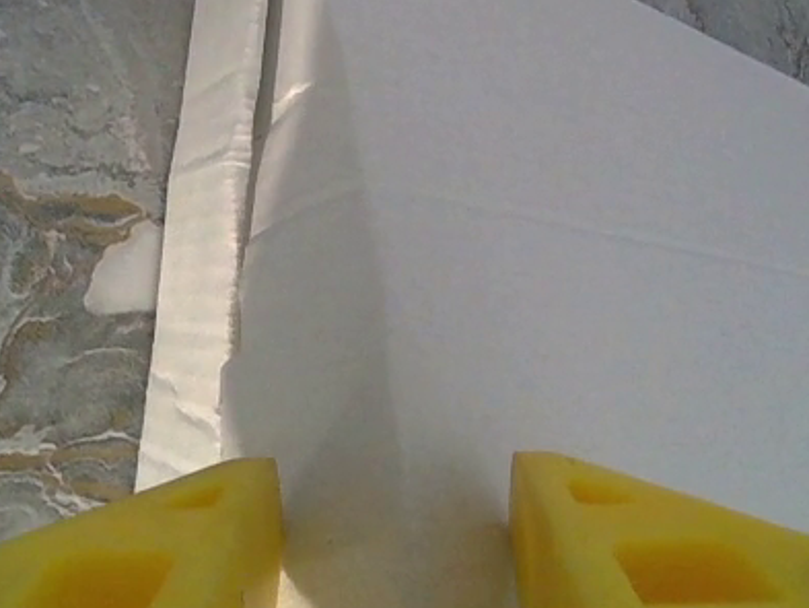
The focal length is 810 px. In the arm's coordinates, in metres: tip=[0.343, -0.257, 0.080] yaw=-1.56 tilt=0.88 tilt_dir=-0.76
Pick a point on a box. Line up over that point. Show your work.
Box: at (575, 277)
Spot straight below the gripper: (390, 499)
Error right in the picture ≈ 0.041 m
Error up in the picture ≈ 0.027 m
Picture right, in the arm's axes = (cos(yaw), sin(yaw)) = (cos(-1.56), sin(-1.56)) = (0.011, -1.000)
Picture up, in the arm's axes = (-sin(yaw), cos(yaw)) = (1.000, 0.011)
Move = error right × picture right + error up × picture up = 0.041 × (0.011, -1.000) + 0.027 × (1.000, 0.011) = (0.027, -0.041) m
Goal = tip + move = (0.343, -0.257) + (0.027, -0.041) = (0.370, -0.298) m
Distance to move = √(0.027² + (-0.041)²) = 0.049 m
Lined up before the move (within 0.02 m)? 0.049 ≥ 0.02, so no
